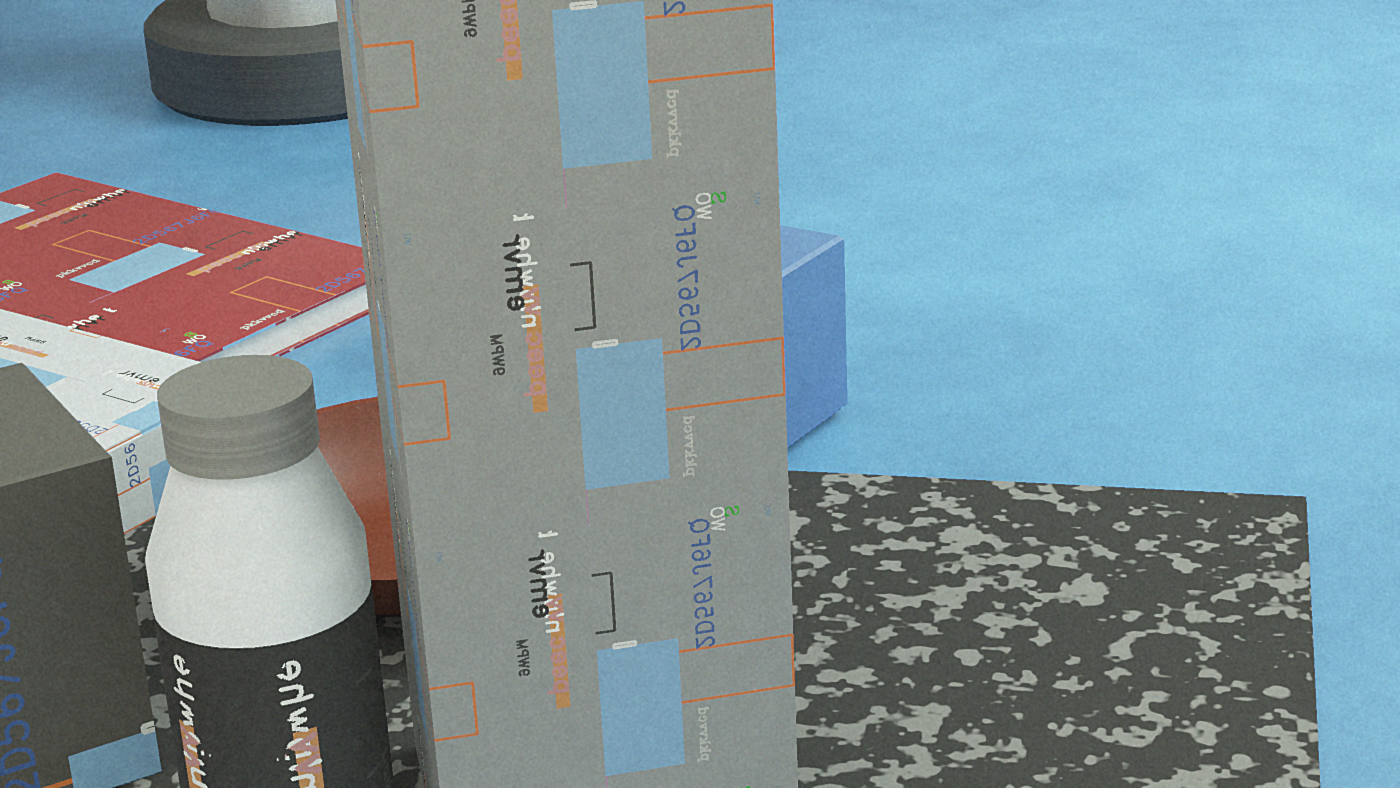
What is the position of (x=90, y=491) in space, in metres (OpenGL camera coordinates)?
(-0.131, -0.021, -0.523)

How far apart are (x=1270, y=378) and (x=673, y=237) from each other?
336mm

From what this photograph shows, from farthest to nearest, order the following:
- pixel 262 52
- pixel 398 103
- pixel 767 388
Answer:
pixel 262 52 → pixel 767 388 → pixel 398 103

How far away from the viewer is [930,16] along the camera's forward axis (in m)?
1.115

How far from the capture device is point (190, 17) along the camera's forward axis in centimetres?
103.5

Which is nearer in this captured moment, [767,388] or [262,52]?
[767,388]

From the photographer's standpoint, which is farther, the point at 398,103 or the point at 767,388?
the point at 767,388

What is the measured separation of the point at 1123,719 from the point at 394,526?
0.173 meters

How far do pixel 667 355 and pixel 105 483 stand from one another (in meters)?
0.141

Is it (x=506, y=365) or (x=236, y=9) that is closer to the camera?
(x=506, y=365)

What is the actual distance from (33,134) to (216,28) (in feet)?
0.287

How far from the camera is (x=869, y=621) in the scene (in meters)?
0.606

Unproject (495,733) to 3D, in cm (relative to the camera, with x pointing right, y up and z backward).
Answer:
(-4.1, -6.7, -48.2)

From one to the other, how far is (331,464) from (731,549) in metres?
0.222

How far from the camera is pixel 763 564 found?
1.576 ft

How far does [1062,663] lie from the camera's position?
1.913 ft

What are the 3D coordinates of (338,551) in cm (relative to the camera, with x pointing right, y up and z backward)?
(-7.1, -3.1, -47.6)

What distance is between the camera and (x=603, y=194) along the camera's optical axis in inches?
17.42

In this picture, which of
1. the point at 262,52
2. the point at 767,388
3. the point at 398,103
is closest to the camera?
the point at 398,103

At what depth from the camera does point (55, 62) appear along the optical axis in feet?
3.637

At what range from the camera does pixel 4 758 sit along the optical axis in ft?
1.750

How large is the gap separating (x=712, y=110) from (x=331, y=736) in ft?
0.487

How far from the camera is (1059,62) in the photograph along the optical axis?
1041 millimetres
